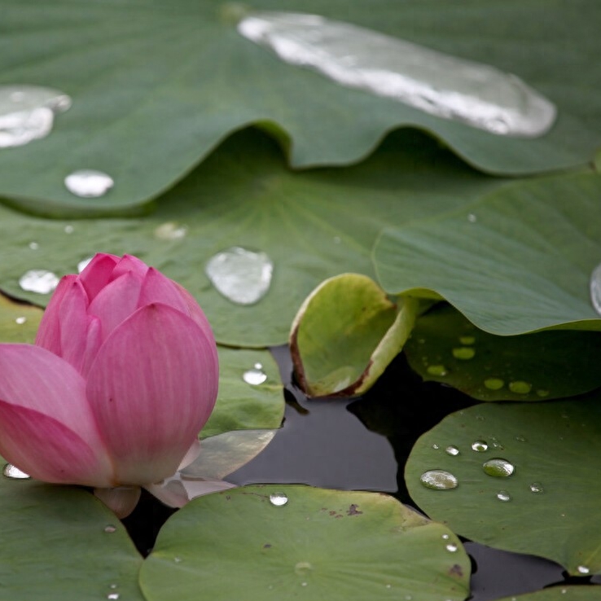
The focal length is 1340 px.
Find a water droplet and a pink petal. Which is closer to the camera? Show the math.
Water droplet: pixel (404, 73), depth ≈ 86.5 cm
Pink petal: pixel (153, 392), depth ≈ 57.2 cm
Compare the depths: 57.2 < 86.5
Closer: pink petal
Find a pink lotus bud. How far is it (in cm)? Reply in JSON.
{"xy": [101, 381], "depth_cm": 56.9}
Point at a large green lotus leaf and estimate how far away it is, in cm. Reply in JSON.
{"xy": [225, 221], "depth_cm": 79.9}
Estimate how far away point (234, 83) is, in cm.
85.3
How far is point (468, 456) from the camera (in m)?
0.64
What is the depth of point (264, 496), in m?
0.61
